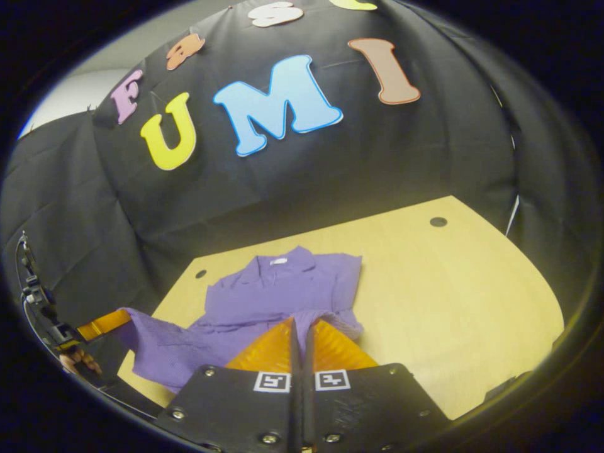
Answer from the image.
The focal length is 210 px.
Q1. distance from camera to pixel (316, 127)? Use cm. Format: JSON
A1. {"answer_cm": 50.5}

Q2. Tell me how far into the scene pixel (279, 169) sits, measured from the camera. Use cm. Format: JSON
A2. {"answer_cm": 59.6}

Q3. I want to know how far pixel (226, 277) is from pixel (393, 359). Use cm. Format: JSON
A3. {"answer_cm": 53.4}

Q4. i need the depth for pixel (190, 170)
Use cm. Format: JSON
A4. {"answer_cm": 62.9}

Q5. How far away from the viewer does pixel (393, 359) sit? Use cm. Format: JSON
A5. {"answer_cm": 22.9}

